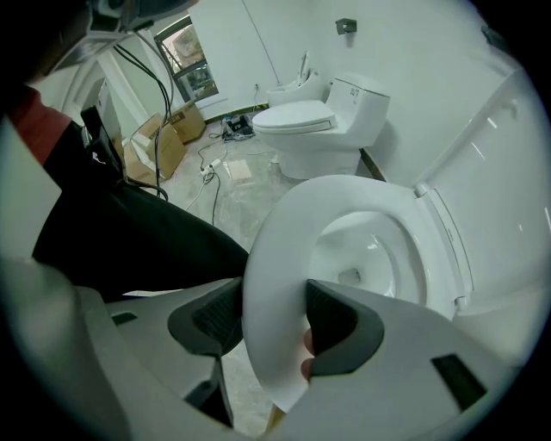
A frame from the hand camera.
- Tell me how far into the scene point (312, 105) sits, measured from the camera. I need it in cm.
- About 60.4 cm.
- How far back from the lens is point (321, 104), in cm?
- 59.5 cm, roughly.
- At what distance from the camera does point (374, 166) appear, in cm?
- I'd estimate 81.9 cm.
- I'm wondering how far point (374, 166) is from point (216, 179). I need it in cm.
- Around 129.5 cm.
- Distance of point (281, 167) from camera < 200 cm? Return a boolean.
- True
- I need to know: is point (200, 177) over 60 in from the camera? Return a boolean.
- False
